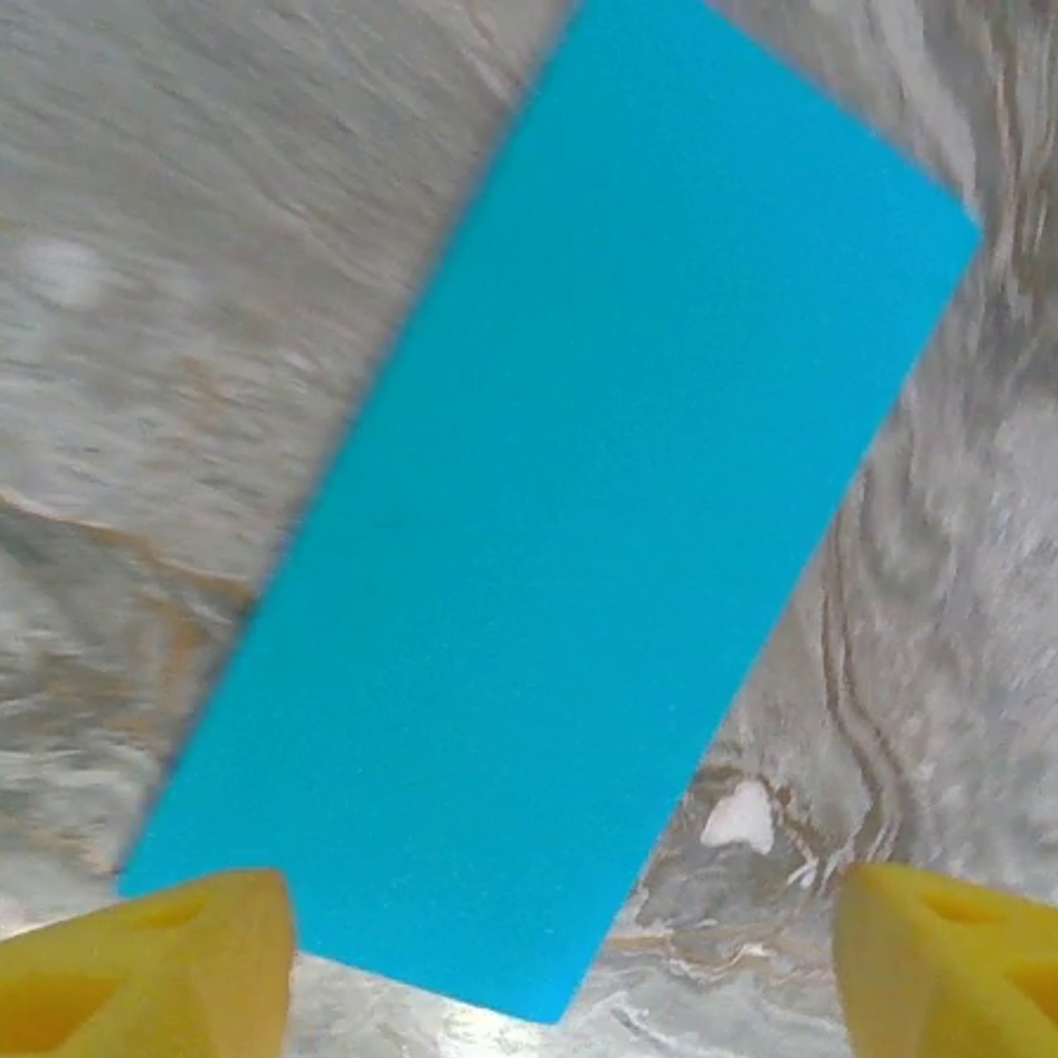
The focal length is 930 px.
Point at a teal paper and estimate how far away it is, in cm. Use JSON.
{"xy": [694, 282], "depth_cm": 18.7}
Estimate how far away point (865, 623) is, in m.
0.23
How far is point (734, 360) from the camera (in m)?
0.19
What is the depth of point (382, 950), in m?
0.19
